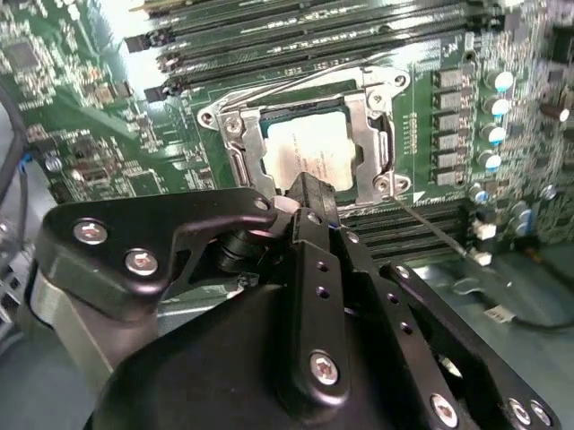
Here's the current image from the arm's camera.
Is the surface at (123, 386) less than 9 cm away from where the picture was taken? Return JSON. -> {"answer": true}
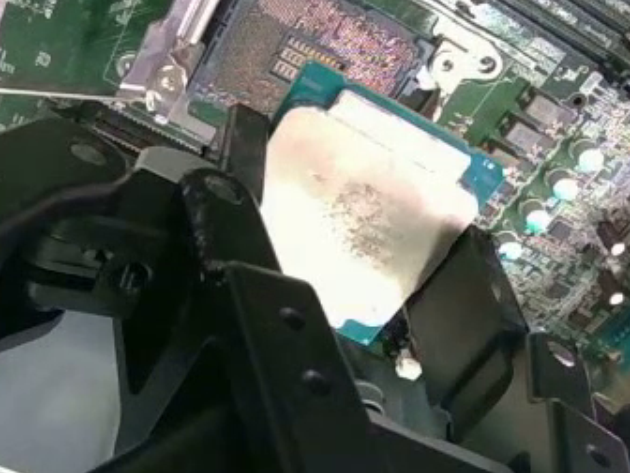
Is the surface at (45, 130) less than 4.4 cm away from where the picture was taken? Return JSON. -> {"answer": false}
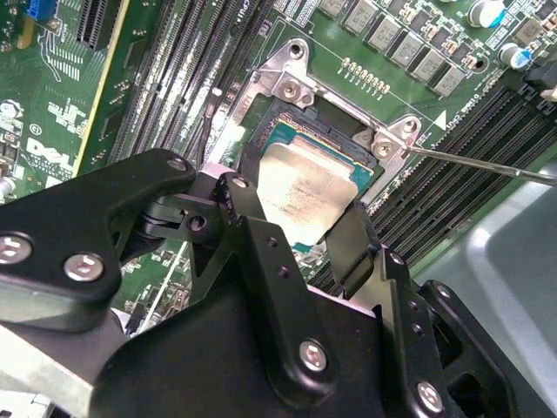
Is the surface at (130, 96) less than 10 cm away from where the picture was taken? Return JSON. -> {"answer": false}
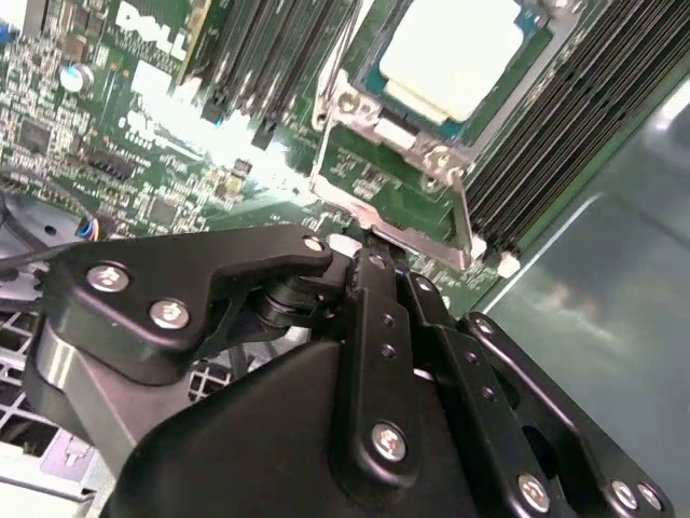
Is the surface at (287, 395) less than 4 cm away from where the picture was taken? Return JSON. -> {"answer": false}
